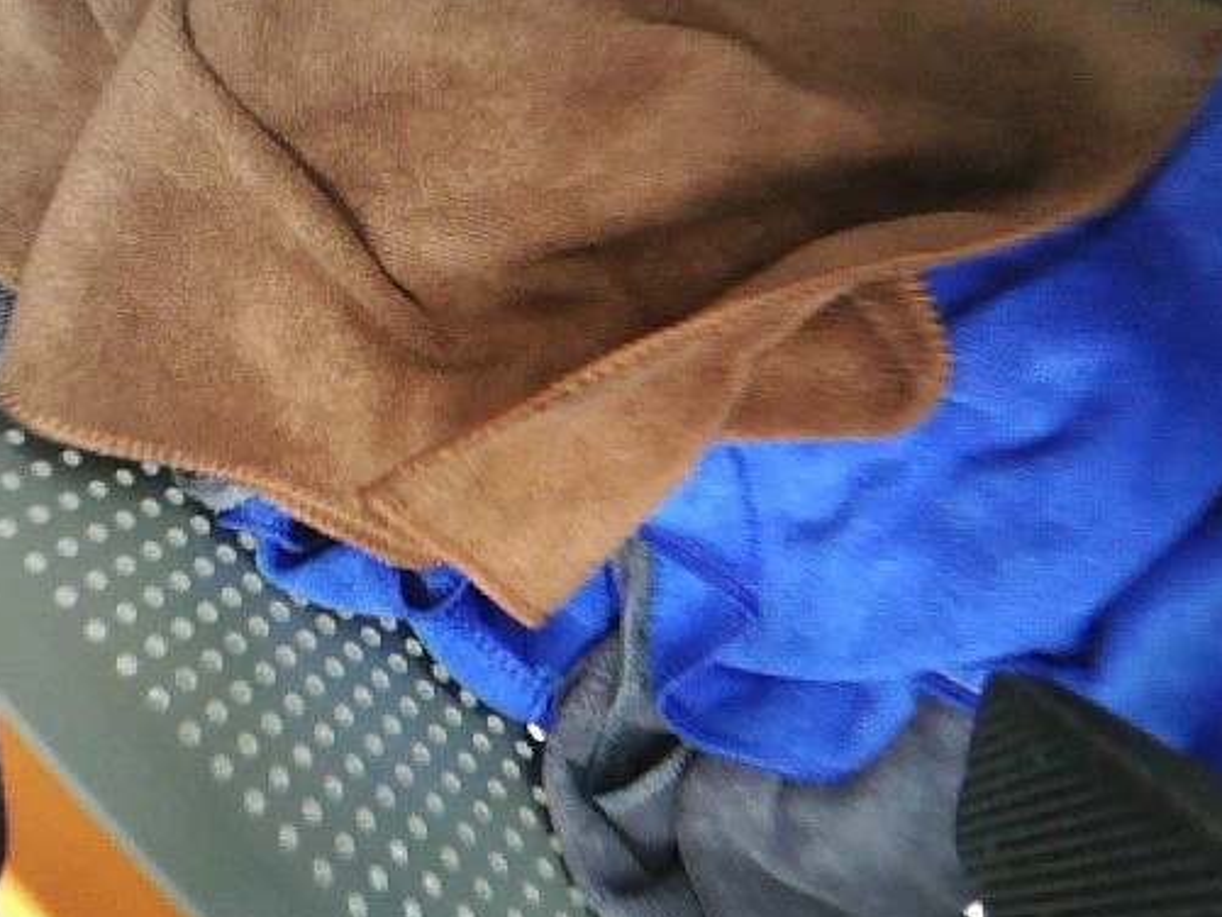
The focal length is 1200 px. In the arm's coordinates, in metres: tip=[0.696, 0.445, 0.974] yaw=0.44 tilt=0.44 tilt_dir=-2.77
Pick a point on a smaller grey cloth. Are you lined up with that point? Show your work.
Smaller grey cloth: pixel (732, 867)
Going straight down, the gripper lands at: (789, 380)
Error right in the picture ≈ 0.001 m
Error up in the picture ≈ -0.119 m
Picture right, in the arm's axes = (cos(yaw), sin(yaw)) = (cos(0.44), sin(0.44)) = (0.905, 0.426)
Picture up, in the arm's axes = (-sin(yaw), cos(yaw)) = (-0.426, 0.905)
Move = error right × picture right + error up × picture up = 0.001 × (0.905, 0.426) + (-0.119) × (-0.426, 0.905) = (0.052, -0.107) m
Goal = tip + move = (0.696, 0.445) + (0.052, -0.107) = (0.748, 0.338) m
Length of the move = √(0.052² + (-0.107)²) = 0.119 m
Lined up (within 0.02 m)? 0.119 ≥ 0.02, so no
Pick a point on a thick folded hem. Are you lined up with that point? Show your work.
Thick folded hem: pixel (732, 354)
Going straight down, the gripper lands at: (789, 380)
Error right in the picture ≈ -0.007 m
Error up in the picture ≈ 0.011 m
Picture right, in the arm's axes = (cos(yaw), sin(yaw)) = (cos(0.44), sin(0.44)) = (0.905, 0.426)
Picture up, in the arm's axes = (-sin(yaw), cos(yaw)) = (-0.426, 0.905)
Move = error right × picture right + error up × picture up = -0.007 × (0.905, 0.426) + 0.011 × (-0.426, 0.905) = (-0.011, 0.007) m
Goal = tip + move = (0.696, 0.445) + (-0.011, 0.007) = (0.685, 0.452) m
Length of the move = √((-0.011)² + 0.007²) = 0.013 m
Lined up (within 0.02 m)? 0.013 < 0.02, so yes
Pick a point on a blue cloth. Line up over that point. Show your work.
Blue cloth: pixel (1074, 452)
Going straight down, the gripper lands at: (789, 380)
Error right in the picture ≈ 0.057 m
Error up in the picture ≈ -0.009 m
Picture right, in the arm's axes = (cos(yaw), sin(yaw)) = (cos(0.44), sin(0.44)) = (0.905, 0.426)
Picture up, in the arm's axes = (-sin(yaw), cos(yaw)) = (-0.426, 0.905)
Move = error right × picture right + error up × picture up = 0.057 × (0.905, 0.426) + (-0.009) × (-0.426, 0.905) = (0.055, 0.016) m
Goal = tip + move = (0.696, 0.445) + (0.055, 0.016) = (0.751, 0.461) m
Length of the move = √(0.055² + 0.016²) = 0.057 m
Lined up already (within 0.02 m)? 0.057 ≥ 0.02, so no
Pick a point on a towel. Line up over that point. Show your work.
Towel: pixel (513, 181)
Going straight down, the gripper lands at: (789, 380)
Error right in the picture ≈ -0.055 m
Error up in the picture ≈ 0.041 m
Picture right, in the arm's axes = (cos(yaw), sin(yaw)) = (cos(0.44), sin(0.44)) = (0.905, 0.426)
Picture up, in the arm's axes = (-sin(yaw), cos(yaw)) = (-0.426, 0.905)
Move = error right × picture right + error up × picture up = -0.055 × (0.905, 0.426) + 0.041 × (-0.426, 0.905) = (-0.067, 0.014) m
Goal = tip + move = (0.696, 0.445) + (-0.067, 0.014) = (0.629, 0.459) m
Length of the move = √((-0.067)² + 0.014²) = 0.068 m
Lined up already (within 0.02 m)? 0.068 ≥ 0.02, so no
